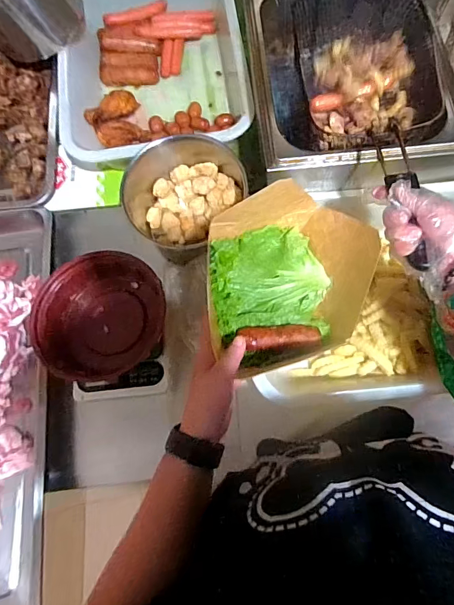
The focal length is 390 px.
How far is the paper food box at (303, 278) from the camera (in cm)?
45.8
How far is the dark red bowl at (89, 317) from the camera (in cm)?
55.9
